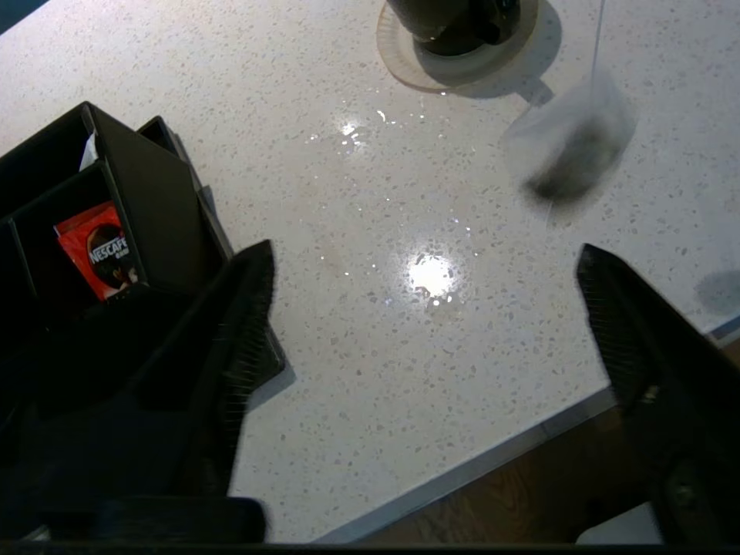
(1) Range to the surface at (455, 323) (m)? Reply in plain English.
Solution: Maybe 0.303 meters.
(2) Range to the surface at (25, 404) (m)? Reply in plain English.
Solution: Maybe 0.385 meters.
(3) Range to the surface at (380, 414) (m)? Reply in plain English.
Solution: Maybe 0.304 meters.
(4) Range to the surface at (85, 268) (m)? Reply in plain English.
Solution: Maybe 0.337 meters.
(5) Range to the surface at (58, 193) (m)? Reply in plain English.
Solution: Maybe 0.312 meters.
(6) Range to the surface at (655, 80) (m)? Reply in plain English.
Solution: Maybe 0.305 meters.
(7) Next, the distance between the surface at (85, 268) and the surface at (58, 193). Measure in m. Reply in plain English.
Solution: About 0.052 meters.
